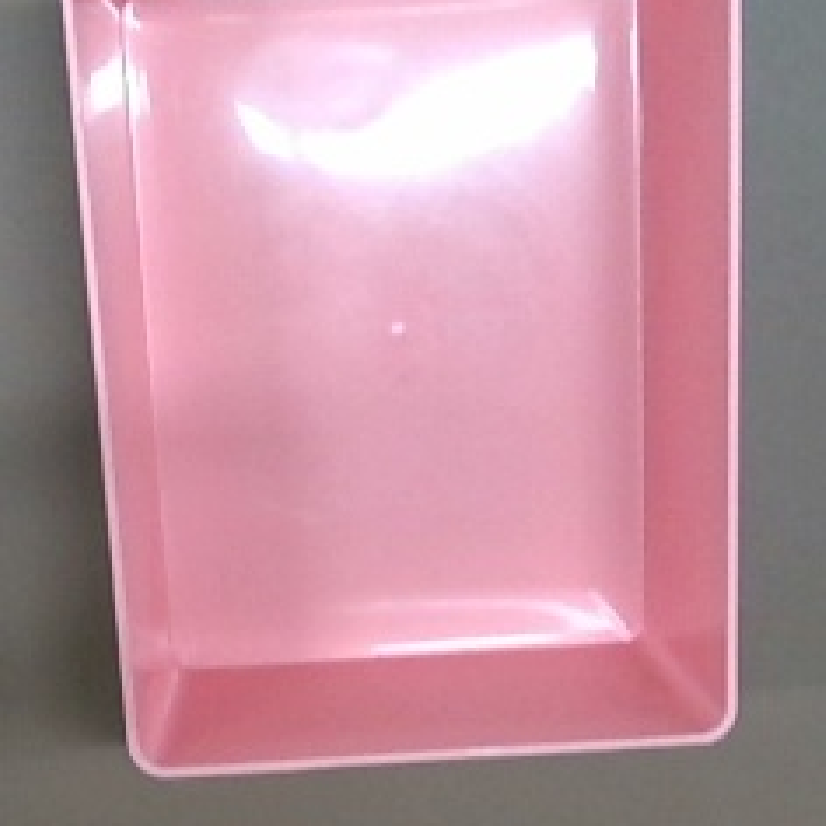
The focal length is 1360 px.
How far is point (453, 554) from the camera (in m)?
0.623
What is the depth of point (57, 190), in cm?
58.7
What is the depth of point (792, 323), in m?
0.600
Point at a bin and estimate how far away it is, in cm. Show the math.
Location: (124, 596)
Opposite edges: (96, 352), (736, 314)
Span in the image = sqrt((736 - 96)**2 + (352 - 314)**2) = 641 px
True span ~ 24.6 cm
Depth = focal length * true span / span in the image = 1360 * 24.6 / 641 = 52.2 cm
